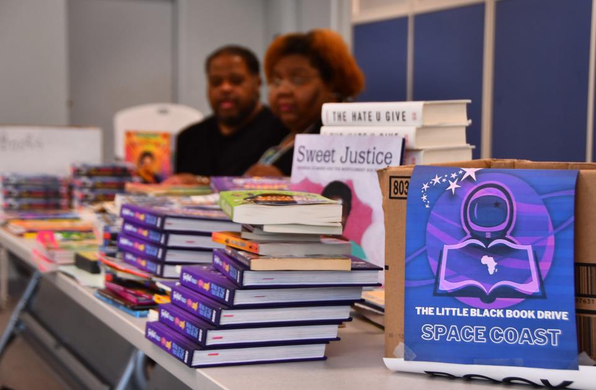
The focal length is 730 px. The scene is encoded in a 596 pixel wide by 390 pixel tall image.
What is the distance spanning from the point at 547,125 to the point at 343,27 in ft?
6.36

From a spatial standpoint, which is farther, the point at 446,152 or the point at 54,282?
the point at 54,282

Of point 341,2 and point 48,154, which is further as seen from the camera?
point 341,2

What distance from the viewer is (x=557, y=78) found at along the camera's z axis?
127 inches

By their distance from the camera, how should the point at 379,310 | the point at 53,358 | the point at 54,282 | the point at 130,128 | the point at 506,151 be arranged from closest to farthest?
1. the point at 379,310
2. the point at 54,282
3. the point at 53,358
4. the point at 506,151
5. the point at 130,128

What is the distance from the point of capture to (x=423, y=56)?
396 centimetres

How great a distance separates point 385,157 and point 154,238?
49 centimetres

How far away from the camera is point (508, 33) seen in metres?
3.47

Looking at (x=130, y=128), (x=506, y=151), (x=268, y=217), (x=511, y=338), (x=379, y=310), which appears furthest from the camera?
(x=130, y=128)

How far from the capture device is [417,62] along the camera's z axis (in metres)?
4.01

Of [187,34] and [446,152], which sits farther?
[187,34]

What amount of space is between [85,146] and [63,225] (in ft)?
4.50

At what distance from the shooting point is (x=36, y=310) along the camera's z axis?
140 inches

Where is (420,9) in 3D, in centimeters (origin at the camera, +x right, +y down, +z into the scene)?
(67, -102, 400)

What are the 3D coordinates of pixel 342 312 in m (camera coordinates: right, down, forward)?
(0.07, 0.18, 1.13)

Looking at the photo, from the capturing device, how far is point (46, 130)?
142 inches

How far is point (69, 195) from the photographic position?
3301 millimetres

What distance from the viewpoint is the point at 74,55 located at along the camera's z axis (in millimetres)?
6367

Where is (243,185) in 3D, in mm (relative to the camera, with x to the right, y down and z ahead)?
(-127, -21, 1709)

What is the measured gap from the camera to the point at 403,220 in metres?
1.03

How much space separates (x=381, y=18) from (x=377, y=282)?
136 inches

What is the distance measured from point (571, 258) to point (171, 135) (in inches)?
111

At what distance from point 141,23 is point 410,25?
10.9ft
